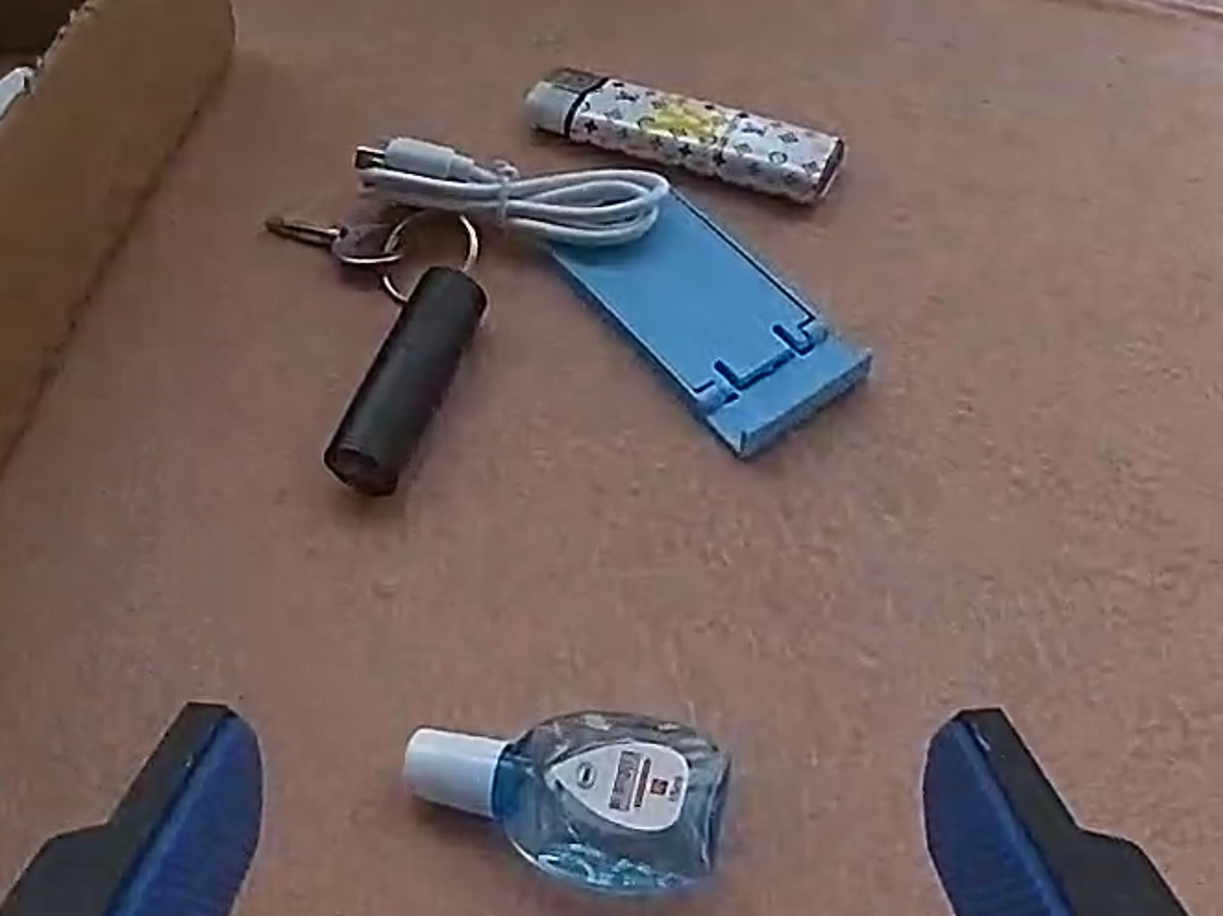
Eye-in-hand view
Suppose a depth-based mist overlay is applied to the picture. Which of the patterned lighter or the small bottle @ <607, 804> would be hidden less by the mist?
the small bottle
If the image is read out row by row starting from the top, is the patterned lighter reached before the small bottle @ <607, 804>?
yes
If the image is read out row by row starting from the top, is the patterned lighter reached before the small bottle @ <607, 804>?
yes
